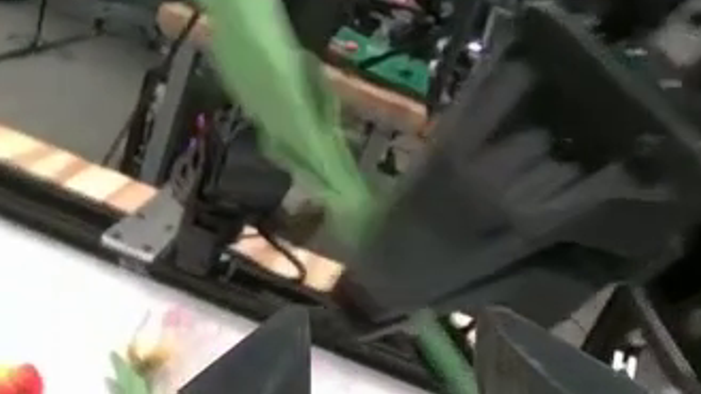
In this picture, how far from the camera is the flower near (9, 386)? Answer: About 0.404 metres
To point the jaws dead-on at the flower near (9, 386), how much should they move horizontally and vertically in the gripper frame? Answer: 0.200 metres left; 0.174 metres down
